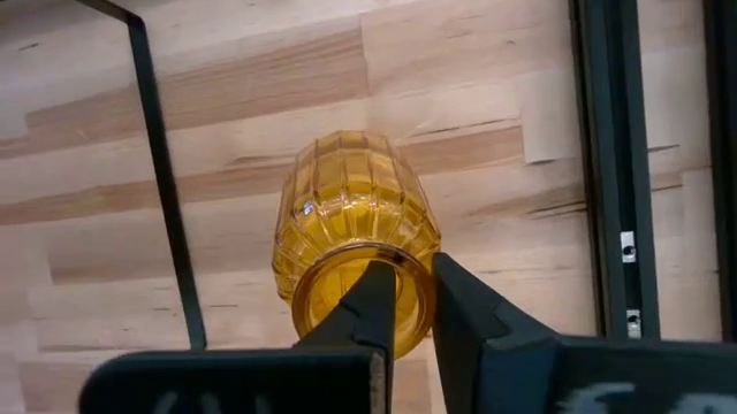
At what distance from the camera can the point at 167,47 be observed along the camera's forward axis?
0.217 m

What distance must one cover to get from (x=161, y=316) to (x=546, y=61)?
0.266 m

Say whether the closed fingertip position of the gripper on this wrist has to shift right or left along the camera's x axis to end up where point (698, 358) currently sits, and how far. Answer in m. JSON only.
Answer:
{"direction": "right", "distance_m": 0.020}

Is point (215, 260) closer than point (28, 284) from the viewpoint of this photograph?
Yes

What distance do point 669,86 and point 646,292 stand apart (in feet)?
0.315

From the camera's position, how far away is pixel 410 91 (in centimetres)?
19.4

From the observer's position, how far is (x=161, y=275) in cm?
23.3

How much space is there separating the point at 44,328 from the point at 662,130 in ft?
1.283

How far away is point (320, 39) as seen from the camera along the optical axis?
0.199 meters

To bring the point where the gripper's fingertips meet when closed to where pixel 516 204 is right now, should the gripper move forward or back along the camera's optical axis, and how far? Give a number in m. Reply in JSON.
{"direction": "forward", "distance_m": 0.080}

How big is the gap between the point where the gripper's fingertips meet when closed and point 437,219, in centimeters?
9.2

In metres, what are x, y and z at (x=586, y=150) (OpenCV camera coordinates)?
(0.102, -0.028, 0.180)

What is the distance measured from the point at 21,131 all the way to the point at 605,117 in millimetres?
344

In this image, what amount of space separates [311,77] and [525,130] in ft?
0.379

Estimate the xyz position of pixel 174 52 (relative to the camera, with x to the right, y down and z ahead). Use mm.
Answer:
(-117, -91, 216)

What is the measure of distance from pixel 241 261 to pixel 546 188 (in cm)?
17.4

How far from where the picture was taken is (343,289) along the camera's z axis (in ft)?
0.333

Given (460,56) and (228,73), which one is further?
(228,73)

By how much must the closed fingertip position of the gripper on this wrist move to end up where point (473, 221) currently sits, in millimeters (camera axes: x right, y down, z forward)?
(41, -11, 85)

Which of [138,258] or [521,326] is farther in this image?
[138,258]

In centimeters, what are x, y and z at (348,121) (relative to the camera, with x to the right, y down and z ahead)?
(-1.5, -4.7, 20.1)

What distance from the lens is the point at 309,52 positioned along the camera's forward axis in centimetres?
20.1

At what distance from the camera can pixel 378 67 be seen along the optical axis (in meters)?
0.195

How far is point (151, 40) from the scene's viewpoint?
21.8 centimetres

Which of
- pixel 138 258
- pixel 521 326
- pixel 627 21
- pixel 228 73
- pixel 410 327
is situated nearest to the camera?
pixel 521 326

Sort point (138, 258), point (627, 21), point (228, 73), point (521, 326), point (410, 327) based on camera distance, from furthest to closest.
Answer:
1. point (138, 258)
2. point (228, 73)
3. point (627, 21)
4. point (410, 327)
5. point (521, 326)

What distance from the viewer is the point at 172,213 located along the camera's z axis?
0.227 meters
